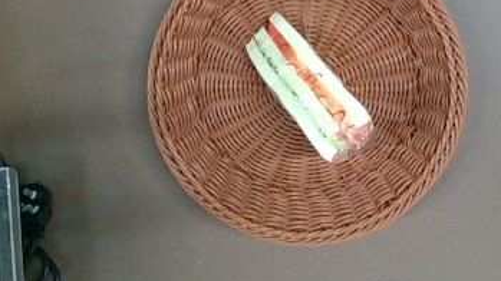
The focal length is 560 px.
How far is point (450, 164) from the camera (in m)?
0.575
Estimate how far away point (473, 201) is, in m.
0.580
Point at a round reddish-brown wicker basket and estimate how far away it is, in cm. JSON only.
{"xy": [214, 156], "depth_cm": 55.6}
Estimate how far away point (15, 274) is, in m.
0.505
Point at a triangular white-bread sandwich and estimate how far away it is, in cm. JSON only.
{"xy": [310, 88], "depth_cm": 47.5}
